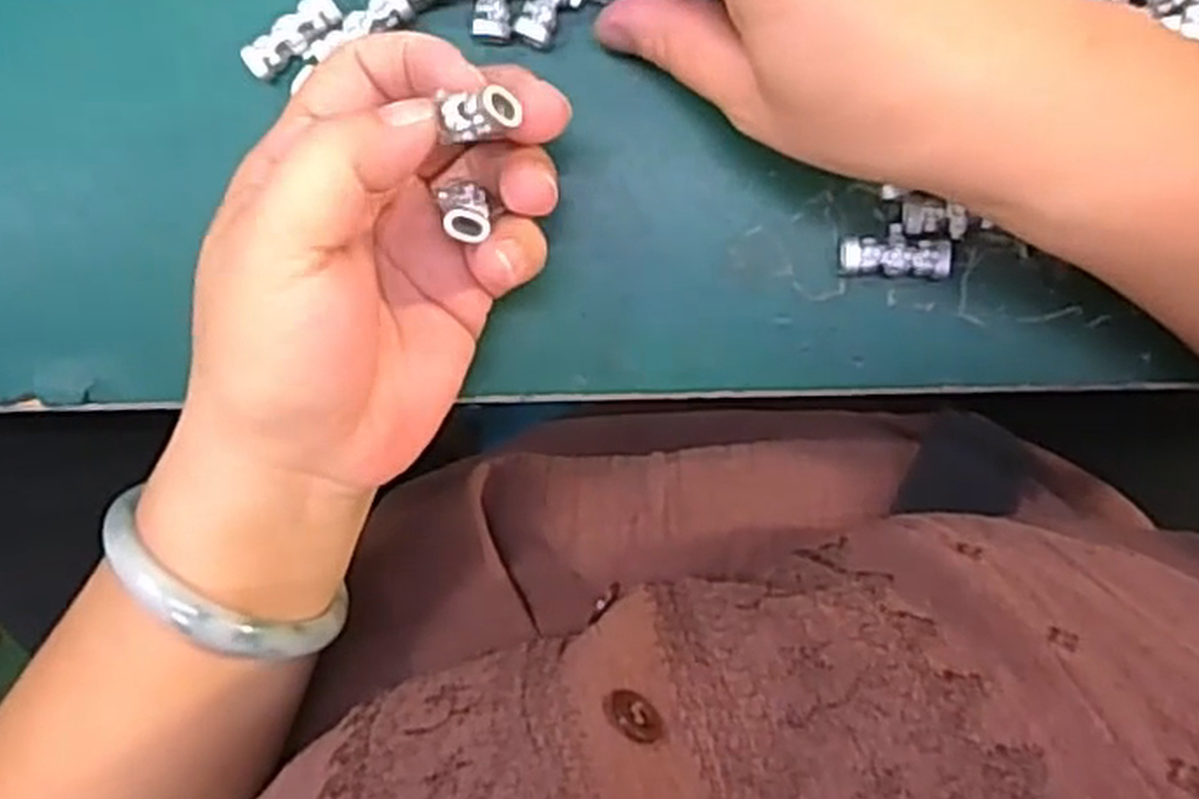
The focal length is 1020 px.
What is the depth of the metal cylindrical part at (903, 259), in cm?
28.9
